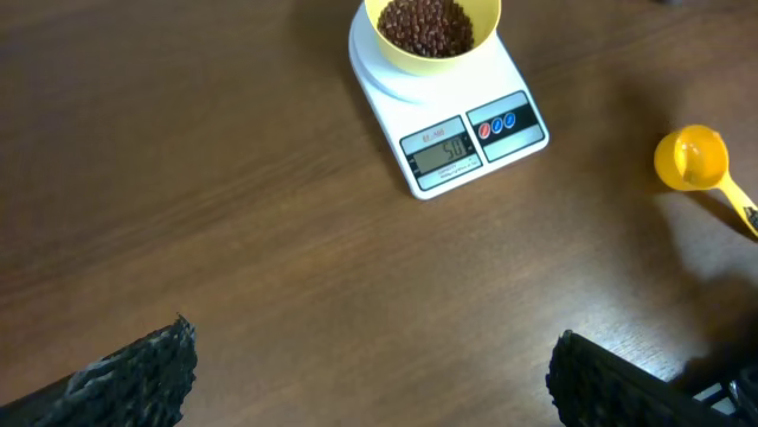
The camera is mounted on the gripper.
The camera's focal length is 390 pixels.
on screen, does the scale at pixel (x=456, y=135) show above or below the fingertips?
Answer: Above.
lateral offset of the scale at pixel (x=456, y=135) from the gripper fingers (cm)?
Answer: 7 centimeters right.
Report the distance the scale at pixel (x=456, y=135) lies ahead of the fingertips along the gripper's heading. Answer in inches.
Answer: 12 inches.
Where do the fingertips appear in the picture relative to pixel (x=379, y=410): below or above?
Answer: Above.
